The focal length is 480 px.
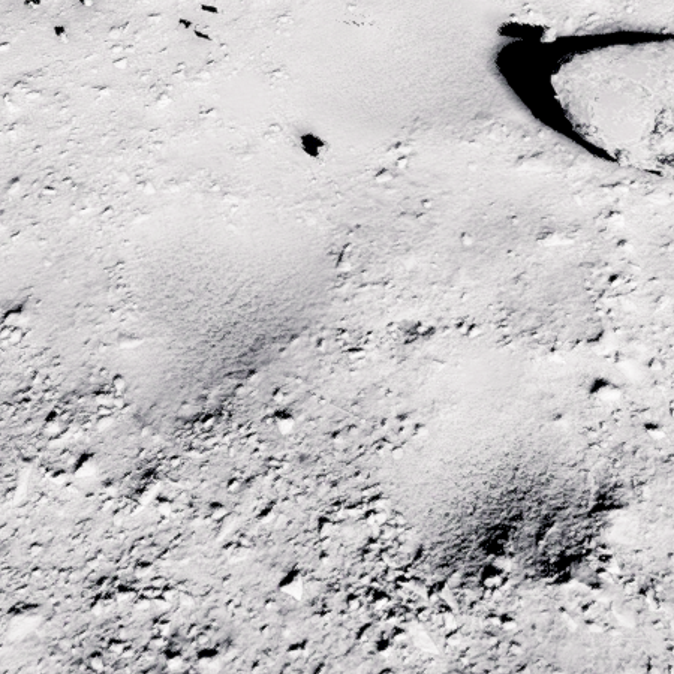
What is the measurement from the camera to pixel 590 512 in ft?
5.61

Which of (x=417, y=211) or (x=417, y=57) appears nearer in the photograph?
(x=417, y=211)

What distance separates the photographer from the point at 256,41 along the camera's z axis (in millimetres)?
2643

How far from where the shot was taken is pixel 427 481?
1.72m

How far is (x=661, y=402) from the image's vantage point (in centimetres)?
190

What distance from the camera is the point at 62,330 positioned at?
1.87m

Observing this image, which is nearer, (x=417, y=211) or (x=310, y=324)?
(x=310, y=324)

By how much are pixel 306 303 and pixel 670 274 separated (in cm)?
153

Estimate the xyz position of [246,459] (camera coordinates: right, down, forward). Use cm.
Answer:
(-33, 43, 170)

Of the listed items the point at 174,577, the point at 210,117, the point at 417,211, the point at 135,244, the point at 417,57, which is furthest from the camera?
the point at 417,57

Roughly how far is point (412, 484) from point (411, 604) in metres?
0.36

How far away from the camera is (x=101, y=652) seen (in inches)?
56.4

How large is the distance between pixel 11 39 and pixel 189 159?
154cm

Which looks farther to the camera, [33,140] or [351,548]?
[33,140]

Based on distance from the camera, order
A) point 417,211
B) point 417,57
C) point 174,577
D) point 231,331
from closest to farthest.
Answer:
point 174,577 < point 231,331 < point 417,211 < point 417,57

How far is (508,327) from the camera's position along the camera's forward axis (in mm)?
1994

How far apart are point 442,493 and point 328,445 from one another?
42 cm

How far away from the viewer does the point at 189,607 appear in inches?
59.1

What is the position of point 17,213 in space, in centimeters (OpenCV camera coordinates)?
(-151, -58, 210)

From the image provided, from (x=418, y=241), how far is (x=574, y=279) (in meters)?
0.66

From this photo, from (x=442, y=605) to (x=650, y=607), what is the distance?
0.64 meters

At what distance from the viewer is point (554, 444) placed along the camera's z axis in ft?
5.92

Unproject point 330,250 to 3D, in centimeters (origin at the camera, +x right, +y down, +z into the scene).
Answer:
(-4, -38, 211)
